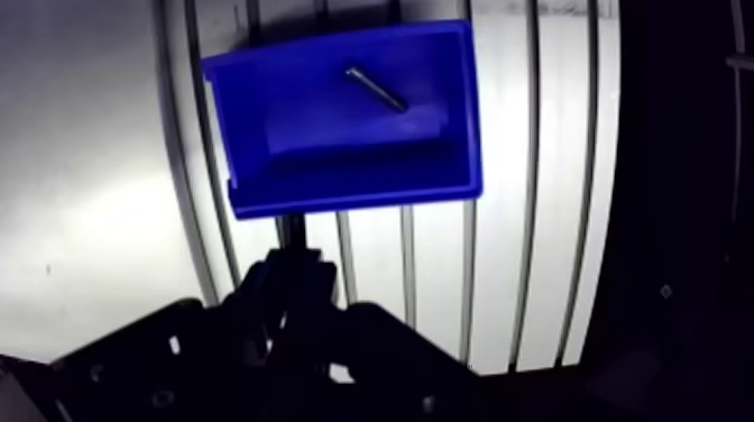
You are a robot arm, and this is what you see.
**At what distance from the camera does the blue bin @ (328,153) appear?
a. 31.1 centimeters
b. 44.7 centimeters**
a

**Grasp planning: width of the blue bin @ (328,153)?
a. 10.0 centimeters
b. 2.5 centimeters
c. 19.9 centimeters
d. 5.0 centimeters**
a

